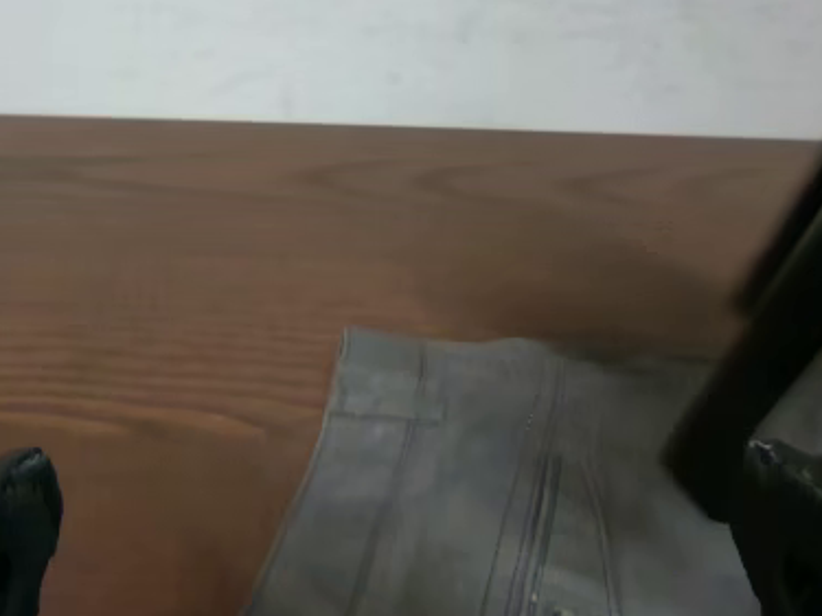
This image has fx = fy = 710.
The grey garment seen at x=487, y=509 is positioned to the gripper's right.
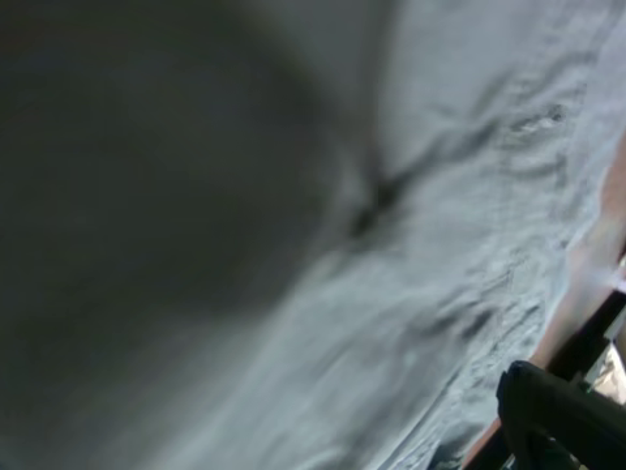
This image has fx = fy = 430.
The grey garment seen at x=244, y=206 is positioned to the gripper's left.
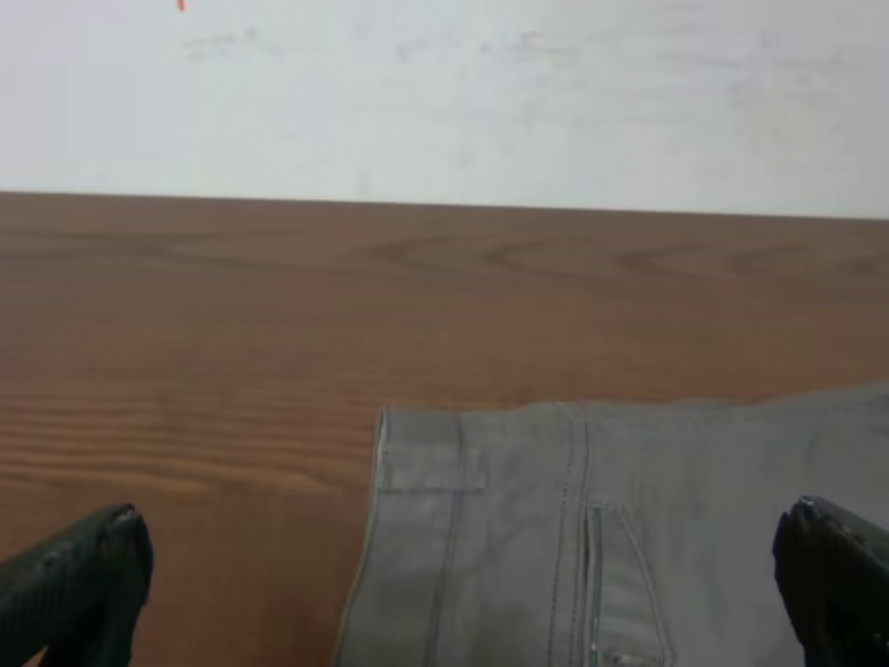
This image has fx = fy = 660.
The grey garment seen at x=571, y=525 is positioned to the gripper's right.
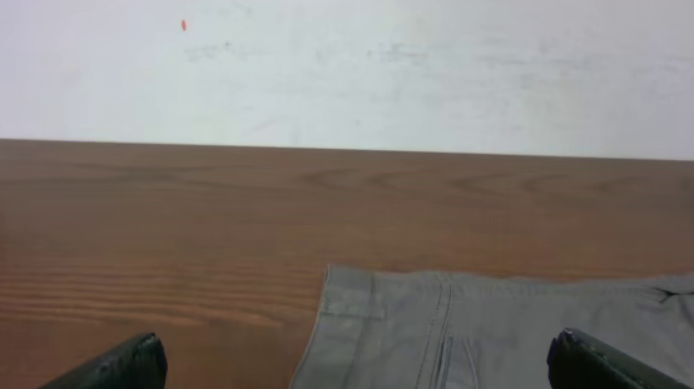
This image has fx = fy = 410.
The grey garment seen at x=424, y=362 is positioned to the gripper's right.
